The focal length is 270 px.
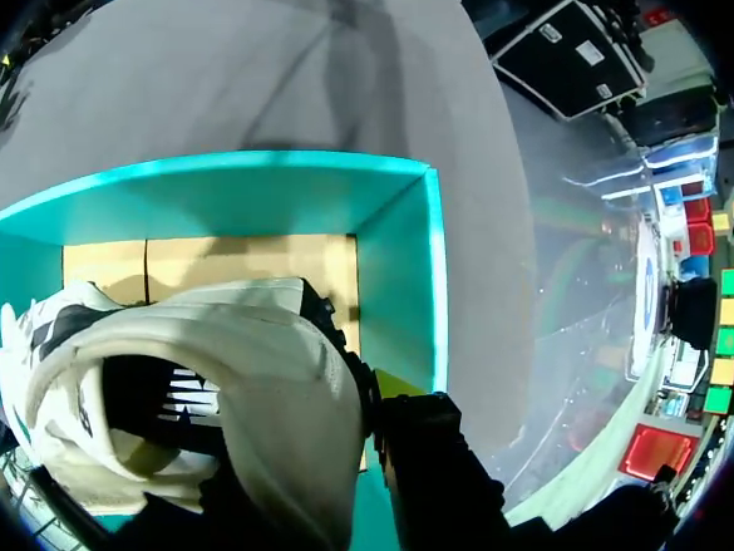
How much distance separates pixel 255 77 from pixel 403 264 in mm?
282

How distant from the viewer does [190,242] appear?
0.682ft

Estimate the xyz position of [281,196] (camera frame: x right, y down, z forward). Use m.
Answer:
(-0.050, -0.046, 0.146)

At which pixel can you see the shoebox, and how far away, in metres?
(398, 261), 0.165 metres

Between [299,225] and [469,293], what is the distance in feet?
0.696

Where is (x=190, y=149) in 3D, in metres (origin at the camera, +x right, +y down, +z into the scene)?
(-0.185, -0.131, 0.210)

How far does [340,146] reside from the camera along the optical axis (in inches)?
10.20

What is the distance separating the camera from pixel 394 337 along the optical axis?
175mm

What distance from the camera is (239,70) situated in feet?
0.727

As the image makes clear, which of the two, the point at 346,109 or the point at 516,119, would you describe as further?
the point at 516,119

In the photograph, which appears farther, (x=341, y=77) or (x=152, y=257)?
(x=341, y=77)

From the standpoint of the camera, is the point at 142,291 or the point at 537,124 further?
the point at 537,124

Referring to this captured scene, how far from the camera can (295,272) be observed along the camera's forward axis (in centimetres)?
23.9

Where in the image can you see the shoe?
(208, 399)

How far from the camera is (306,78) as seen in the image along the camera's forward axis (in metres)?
0.247

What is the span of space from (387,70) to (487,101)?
0.178 metres

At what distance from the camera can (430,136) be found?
29.3cm

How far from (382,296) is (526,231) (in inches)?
11.15

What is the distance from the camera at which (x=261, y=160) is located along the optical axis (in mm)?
105
